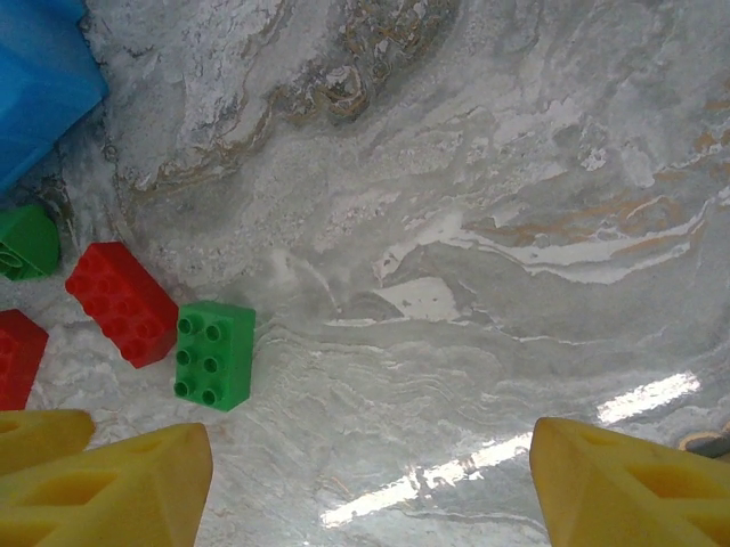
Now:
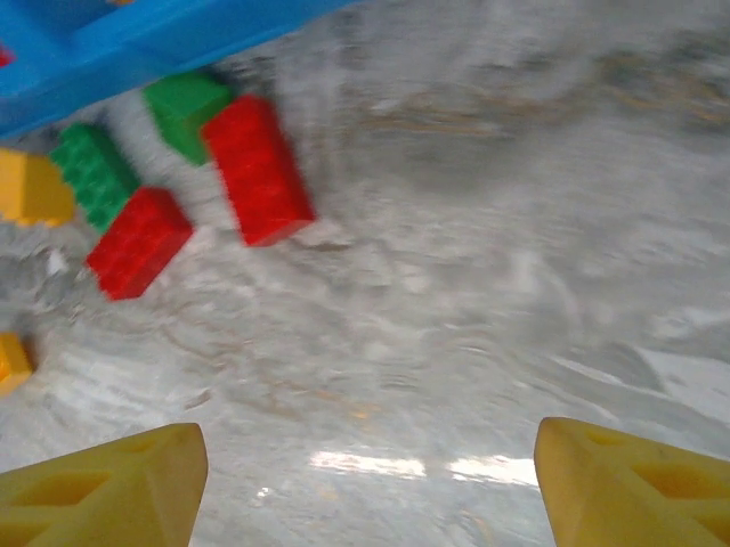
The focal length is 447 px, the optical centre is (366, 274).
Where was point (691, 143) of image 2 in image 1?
[342, 132]
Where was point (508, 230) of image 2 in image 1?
[260, 240]
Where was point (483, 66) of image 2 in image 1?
[197, 128]
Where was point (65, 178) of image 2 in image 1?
out of view
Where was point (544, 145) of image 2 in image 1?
[257, 169]
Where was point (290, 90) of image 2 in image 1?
[79, 193]
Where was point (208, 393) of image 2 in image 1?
hidden
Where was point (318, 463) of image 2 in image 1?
hidden
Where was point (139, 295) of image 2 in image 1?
[23, 407]
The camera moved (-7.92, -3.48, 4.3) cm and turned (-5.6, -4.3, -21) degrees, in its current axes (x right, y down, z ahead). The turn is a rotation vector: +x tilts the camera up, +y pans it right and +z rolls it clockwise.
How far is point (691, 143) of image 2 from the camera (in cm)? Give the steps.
In image 1: (342, 132)
Lens distortion: small
Corrected for the turn = (342, 132) rotated by (5.6, 4.3, 21) degrees = (437, 90)
Parallax in x = 437 - 691 = -254 px
Pixels from centre = 437 - 366 = 71 px
Depth = (focal length × move right - pixels from centre × move ahead) / parallax = (447 × (-7.92) - 71 × 4.3) / (-254) = (-3540.24 - 305.3) / (-254) = -3845.54 / (-254) = 15.1 cm
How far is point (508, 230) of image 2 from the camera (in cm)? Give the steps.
In image 1: (260, 240)
Lens distortion: small
Corrected for the turn = (260, 240) rotated by (5.6, 4.3, 21) degrees = (320, 167)
Parallax in x = 320 - 508 = -188 px
Pixels from centre = 320 - 366 = -46 px
Depth = (focal length × move right - pixels from centre × move ahead) / parallax = (447 × (-7.92) - (-46) × 4.3) / (-188) = (-3540.24 - (-197.8)) / (-188) = -3342.44 / (-188) = 17.8 cm
